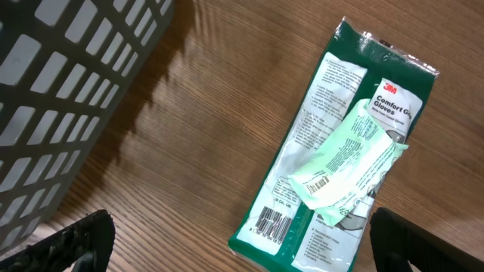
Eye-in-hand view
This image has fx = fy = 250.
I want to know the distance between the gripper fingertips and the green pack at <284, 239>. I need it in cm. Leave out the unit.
19.8
